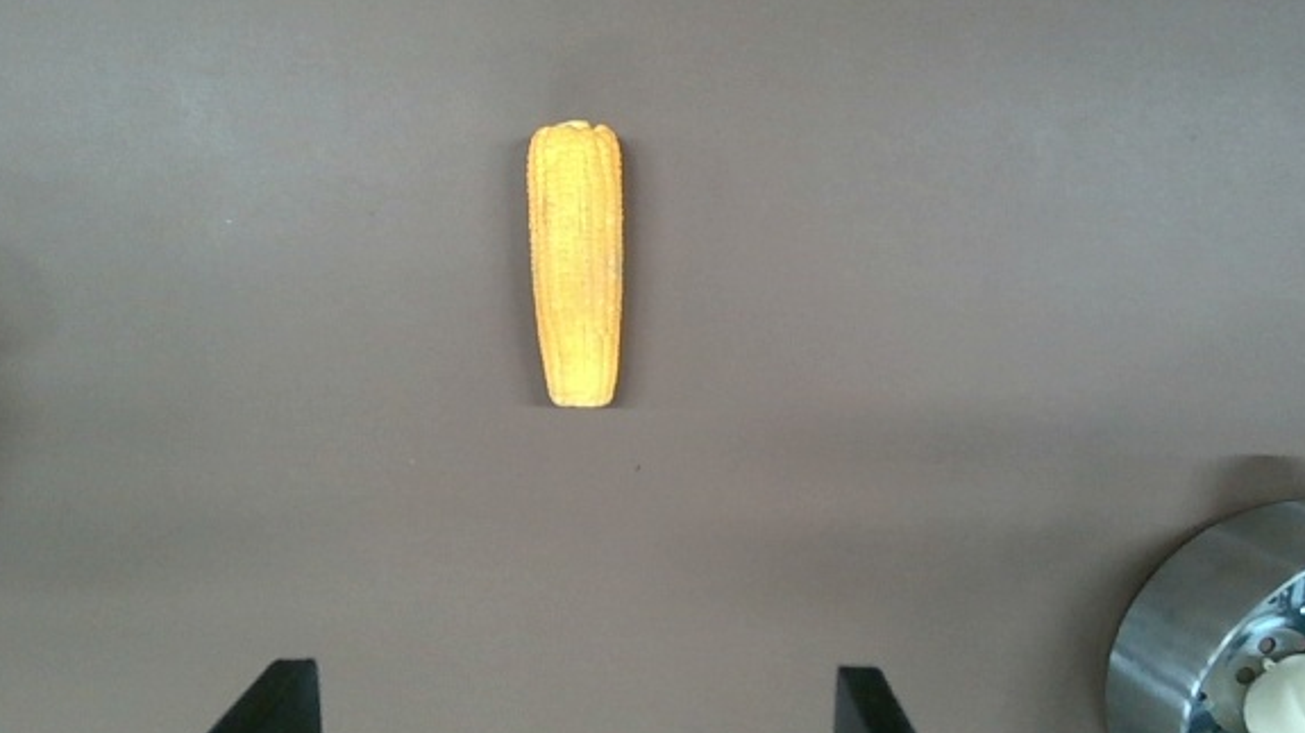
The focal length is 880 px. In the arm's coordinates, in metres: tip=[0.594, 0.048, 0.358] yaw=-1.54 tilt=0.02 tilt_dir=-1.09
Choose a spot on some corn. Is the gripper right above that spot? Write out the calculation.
Corn: at (575, 159)
Going straight down, the gripper lands at: (609, 401)
Gap right in the image ≈ -0.014 m
Gap up in the image ≈ 0.135 m
Image right, in the arm's axes = (cos(yaw), sin(yaw)) = (cos(-1.54), sin(-1.54)) = (0.031, -1.000)
Image up, in the arm's axes = (-sin(yaw), cos(yaw)) = (1.000, 0.031)
Move = gap right × image right + gap up × image up = -0.014 × (0.031, -1.000) + 0.135 × (1.000, 0.031) = (0.135, 0.018) m
Target = tip + move = (0.594, 0.048) + (0.135, 0.018) = (0.729, 0.066) m
Length of the move = √(0.135² + 0.018²) = 0.136 m
Lined up (within 0.02 m)? 0.136 ≥ 0.02, so no
